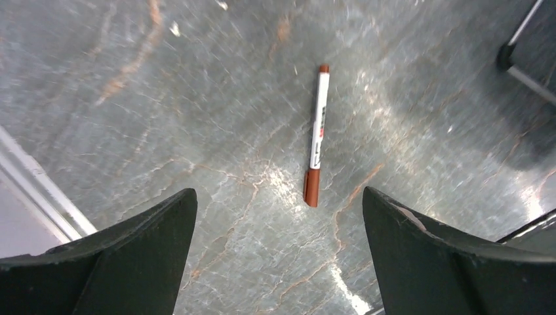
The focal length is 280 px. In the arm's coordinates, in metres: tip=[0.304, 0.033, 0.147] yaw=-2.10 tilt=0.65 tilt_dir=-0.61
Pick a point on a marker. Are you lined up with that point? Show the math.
Marker: pixel (313, 173)
Spot straight below the gripper: (271, 144)
Offset right in the image ≈ 0.043 m
Offset up in the image ≈ -0.030 m
Image right, in the arm's axes = (cos(yaw), sin(yaw)) = (cos(-2.10), sin(-2.10)) = (-0.505, -0.863)
Image up, in the arm's axes = (-sin(yaw), cos(yaw)) = (0.863, -0.505)
Move = offset right × image right + offset up × image up = 0.043 × (-0.505, -0.863) + (-0.030) × (0.863, -0.505) = (-0.048, -0.022) m
Target = tip + move = (0.304, 0.033) + (-0.048, -0.022) = (0.256, 0.011) m
Length of the move = √((-0.048)² + (-0.022)²) = 0.053 m
Lined up (within 0.02 m)? 0.053 ≥ 0.02, so no
